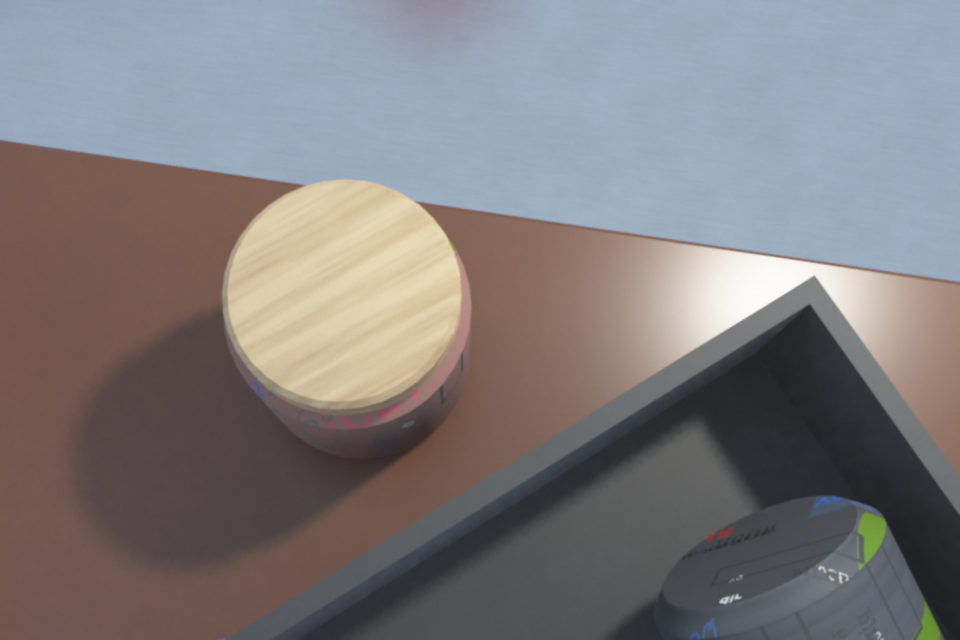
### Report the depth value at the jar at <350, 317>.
approx. 35.9 centimeters

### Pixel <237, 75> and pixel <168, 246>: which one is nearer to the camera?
pixel <168, 246>

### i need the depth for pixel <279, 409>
approx. 37.2 centimeters

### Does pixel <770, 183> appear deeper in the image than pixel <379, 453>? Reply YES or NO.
YES

